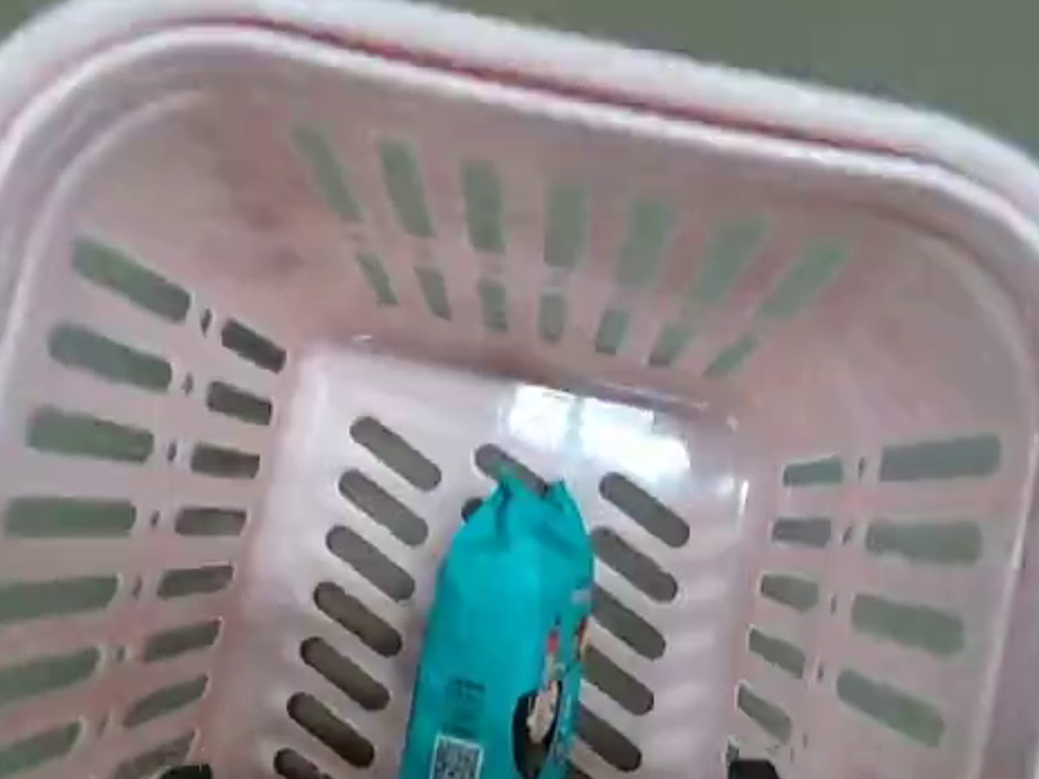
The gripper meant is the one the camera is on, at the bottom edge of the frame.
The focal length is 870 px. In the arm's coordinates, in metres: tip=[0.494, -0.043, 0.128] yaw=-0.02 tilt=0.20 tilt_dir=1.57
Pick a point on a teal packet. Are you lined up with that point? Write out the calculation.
Teal packet: at (502, 661)
Going straight down, the gripper lands at: (496, 697)
Error right in the picture ~ 0.002 m
Error up in the picture ~ 0.009 m
Picture right, in the arm's axes = (cos(yaw), sin(yaw)) = (cos(-0.02), sin(-0.02)) = (1.000, -0.020)
Picture up, in the arm's axes = (-sin(yaw), cos(yaw)) = (0.020, 1.000)
Move = error right * picture right + error up * picture up = 0.002 * (1.000, -0.020) + 0.009 * (0.020, 1.000) = (0.002, 0.009) m
Target = tip + move = (0.494, -0.043) + (0.002, 0.009) = (0.496, -0.034) m
Length of the move = sqrt(0.002**2 + 0.009**2) = 0.009 m
Lined up (within 0.02 m)? 0.009 < 0.02, so yes
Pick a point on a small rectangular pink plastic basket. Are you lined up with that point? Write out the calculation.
Small rectangular pink plastic basket: at (267, 258)
Going straight down, the gripper lands at: (496, 697)
Error right in the picture ~ -0.056 m
Error up in the picture ~ 0.111 m
Picture right, in the arm's axes = (cos(yaw), sin(yaw)) = (cos(-0.02), sin(-0.02)) = (1.000, -0.020)
Picture up, in the arm's axes = (-sin(yaw), cos(yaw)) = (0.020, 1.000)
Move = error right * picture right + error up * picture up = -0.056 * (1.000, -0.020) + 0.111 * (0.020, 1.000) = (-0.054, 0.112) m
Target = tip + move = (0.494, -0.043) + (-0.054, 0.112) = (0.440, 0.069) m
Length of the move = sqrt((-0.054)**2 + 0.112**2) = 0.124 m
Lined up (within 0.02 m)? 0.124 >= 0.02, so no
